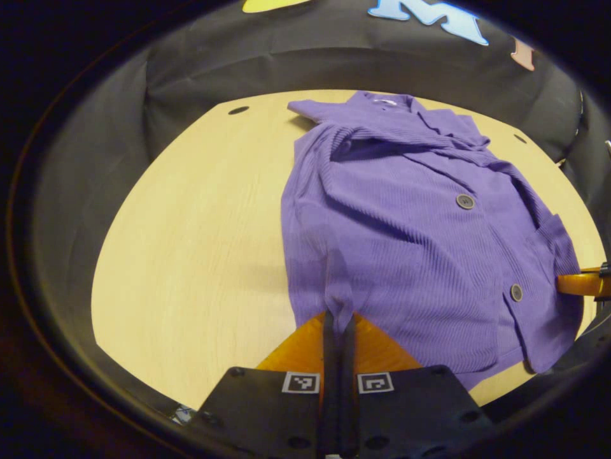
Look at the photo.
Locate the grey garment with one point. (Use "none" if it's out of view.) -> none
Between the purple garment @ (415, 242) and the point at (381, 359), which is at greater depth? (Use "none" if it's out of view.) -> purple garment @ (415, 242)
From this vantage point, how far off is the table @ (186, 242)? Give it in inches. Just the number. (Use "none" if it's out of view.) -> 8.7
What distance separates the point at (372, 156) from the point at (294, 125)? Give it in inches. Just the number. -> 7.7
